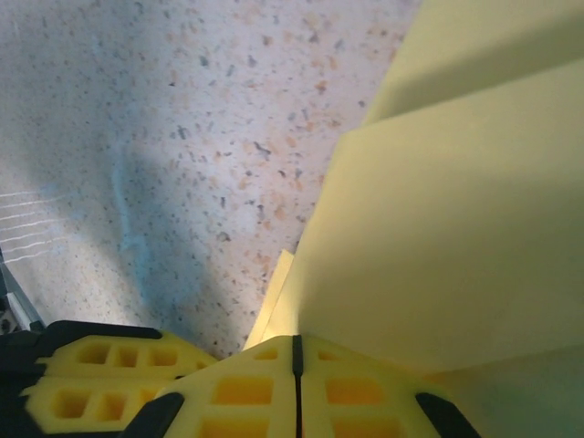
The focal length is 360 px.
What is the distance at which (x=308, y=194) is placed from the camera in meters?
0.09

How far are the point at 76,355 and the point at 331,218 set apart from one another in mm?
102

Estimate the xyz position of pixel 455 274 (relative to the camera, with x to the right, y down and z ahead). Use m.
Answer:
(0.029, 0.009, 0.063)

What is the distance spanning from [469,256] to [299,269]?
0.138 feet

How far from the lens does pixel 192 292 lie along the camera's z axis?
14.3 cm

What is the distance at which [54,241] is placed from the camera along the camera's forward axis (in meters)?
0.29

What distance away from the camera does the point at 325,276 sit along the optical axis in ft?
0.28

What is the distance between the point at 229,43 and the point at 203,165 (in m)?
0.04

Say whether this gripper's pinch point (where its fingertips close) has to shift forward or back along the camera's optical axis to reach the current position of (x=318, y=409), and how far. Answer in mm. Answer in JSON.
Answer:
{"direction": "back", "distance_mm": 35}

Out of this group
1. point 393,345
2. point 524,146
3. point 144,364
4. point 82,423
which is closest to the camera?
point 524,146

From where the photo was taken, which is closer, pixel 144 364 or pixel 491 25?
pixel 491 25

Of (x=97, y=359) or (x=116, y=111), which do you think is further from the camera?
(x=116, y=111)

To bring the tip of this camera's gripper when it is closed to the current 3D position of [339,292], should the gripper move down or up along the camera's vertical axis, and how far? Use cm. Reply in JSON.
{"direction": "up", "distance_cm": 1.9}

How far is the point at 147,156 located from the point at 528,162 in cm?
13.1

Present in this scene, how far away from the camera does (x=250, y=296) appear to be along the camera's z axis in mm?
116

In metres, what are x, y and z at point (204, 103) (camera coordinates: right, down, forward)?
(-0.027, -0.036, 0.109)

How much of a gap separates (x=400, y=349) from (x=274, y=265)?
43 mm

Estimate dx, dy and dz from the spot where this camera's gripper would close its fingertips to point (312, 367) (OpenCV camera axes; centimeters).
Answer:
(0.2, -0.5, -2.1)

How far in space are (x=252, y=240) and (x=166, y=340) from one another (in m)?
0.06

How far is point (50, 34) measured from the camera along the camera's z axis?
0.18m

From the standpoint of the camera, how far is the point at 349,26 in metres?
0.07

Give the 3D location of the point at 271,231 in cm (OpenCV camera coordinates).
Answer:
(-0.6, 0.2, 10.2)

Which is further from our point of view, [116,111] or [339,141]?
[116,111]

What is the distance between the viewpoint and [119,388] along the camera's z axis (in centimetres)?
11.1

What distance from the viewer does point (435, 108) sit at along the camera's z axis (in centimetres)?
6.1

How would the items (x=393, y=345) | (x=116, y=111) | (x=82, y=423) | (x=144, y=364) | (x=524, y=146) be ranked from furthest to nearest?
1. (x=116, y=111)
2. (x=144, y=364)
3. (x=82, y=423)
4. (x=393, y=345)
5. (x=524, y=146)

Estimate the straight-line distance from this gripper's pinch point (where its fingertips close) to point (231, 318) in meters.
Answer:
0.04
